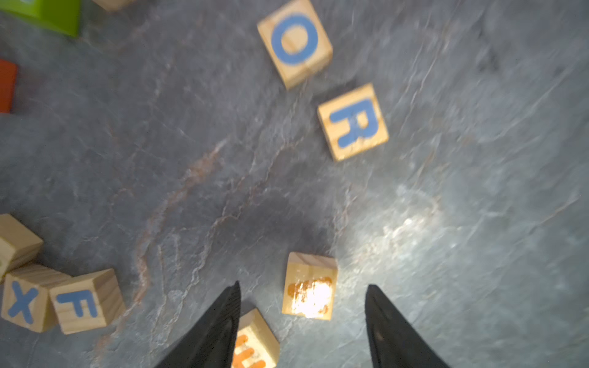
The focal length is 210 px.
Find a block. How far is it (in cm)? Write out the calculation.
Position in the image: (293, 33)
Endpoints: (270, 55), (323, 28)
Apparent span = sqrt((323 - 270)**2 + (55 - 28)**2) = 59 px
Actual span ~ 3.0 cm
Depth = focal length * actual span / apparent span = 210 * 3.0 / 59 = 10.7 cm
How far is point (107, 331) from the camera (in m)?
0.144
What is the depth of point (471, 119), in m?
0.120
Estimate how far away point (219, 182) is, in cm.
13.0
